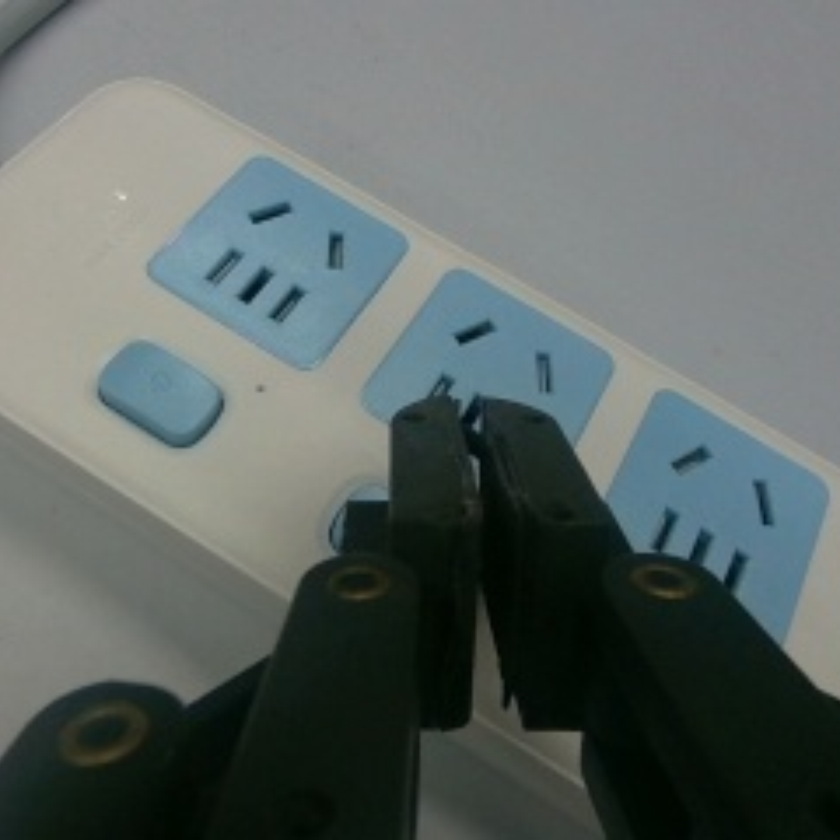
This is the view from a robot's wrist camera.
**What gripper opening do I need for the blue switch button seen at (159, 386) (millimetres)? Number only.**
12

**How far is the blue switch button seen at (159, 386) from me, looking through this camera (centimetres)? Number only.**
11.6

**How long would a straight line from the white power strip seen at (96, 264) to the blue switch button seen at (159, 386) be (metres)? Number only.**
0.026

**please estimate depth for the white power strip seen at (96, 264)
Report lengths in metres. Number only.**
0.125

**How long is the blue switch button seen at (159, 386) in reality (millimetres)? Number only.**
18

